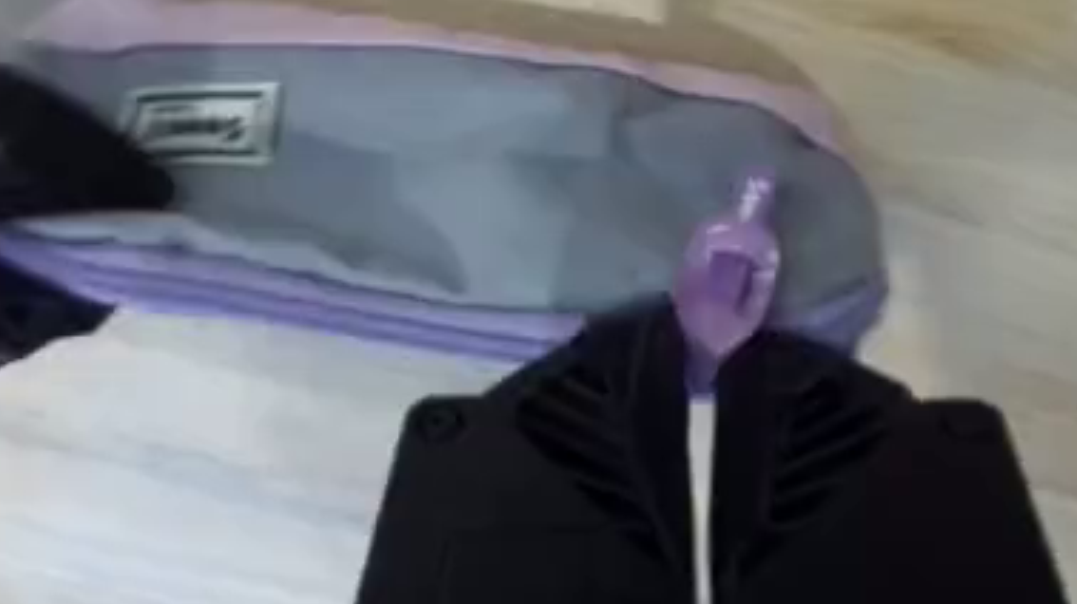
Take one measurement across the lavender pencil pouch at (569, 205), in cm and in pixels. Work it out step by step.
Actual span ≈ 17.2 cm
Opposite edges: (140, 145), (879, 249)
Span in the image = √((879 - 140)² + (249 - 145)²) = 746 px
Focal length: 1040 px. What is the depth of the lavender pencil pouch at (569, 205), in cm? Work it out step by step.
Distance = focal length × actual span / span in the image = 1040 × 17.2 / 746 = 24.0 cm
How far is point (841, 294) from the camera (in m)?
0.237
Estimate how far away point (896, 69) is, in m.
0.279
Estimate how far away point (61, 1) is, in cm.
28.6
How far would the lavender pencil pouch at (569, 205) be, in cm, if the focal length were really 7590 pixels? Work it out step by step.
Distance = focal length × actual span / span in the image = 7590 × 17.2 / 746 = 175.0 cm
